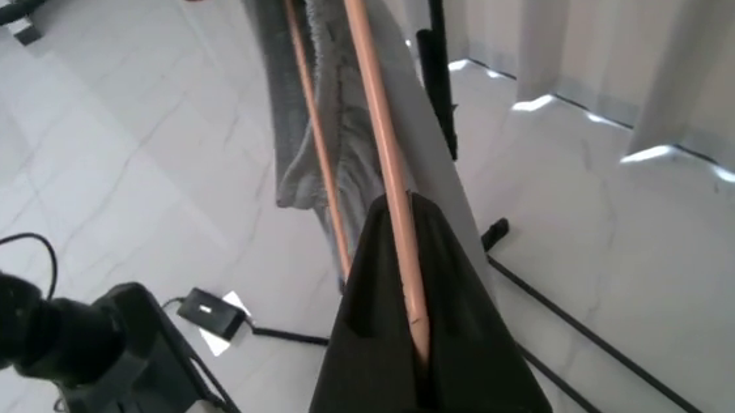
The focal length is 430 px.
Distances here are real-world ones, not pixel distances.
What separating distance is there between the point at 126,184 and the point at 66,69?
4.687ft

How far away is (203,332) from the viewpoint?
1286mm

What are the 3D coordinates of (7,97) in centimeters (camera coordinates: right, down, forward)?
(-228.5, -69.3, 265.8)

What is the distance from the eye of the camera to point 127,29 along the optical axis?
2783 millimetres

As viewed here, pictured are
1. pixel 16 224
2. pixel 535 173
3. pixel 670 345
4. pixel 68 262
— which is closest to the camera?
pixel 670 345

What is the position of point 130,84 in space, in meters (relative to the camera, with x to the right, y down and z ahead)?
(-1.314, -0.677, 2.335)

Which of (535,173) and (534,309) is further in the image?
(535,173)

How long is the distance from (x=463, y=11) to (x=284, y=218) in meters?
1.027

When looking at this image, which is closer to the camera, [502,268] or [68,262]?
[502,268]

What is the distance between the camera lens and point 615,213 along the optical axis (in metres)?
1.228

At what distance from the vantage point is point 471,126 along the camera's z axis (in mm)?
1566

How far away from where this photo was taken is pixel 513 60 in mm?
1567

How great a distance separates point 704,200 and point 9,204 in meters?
2.746

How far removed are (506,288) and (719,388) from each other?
19.70 inches

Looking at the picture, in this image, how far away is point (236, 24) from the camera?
243.3 centimetres

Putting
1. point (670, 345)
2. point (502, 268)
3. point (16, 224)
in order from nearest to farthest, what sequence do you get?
point (670, 345), point (502, 268), point (16, 224)

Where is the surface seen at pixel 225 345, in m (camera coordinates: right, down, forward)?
(-0.424, 0.416, 1.247)

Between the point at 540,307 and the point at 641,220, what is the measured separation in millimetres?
402

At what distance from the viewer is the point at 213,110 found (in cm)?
199.0

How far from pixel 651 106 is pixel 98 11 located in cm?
357.2

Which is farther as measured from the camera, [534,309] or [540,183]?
[540,183]

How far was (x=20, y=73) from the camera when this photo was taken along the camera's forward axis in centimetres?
282.1

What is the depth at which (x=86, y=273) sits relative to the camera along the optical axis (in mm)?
1559
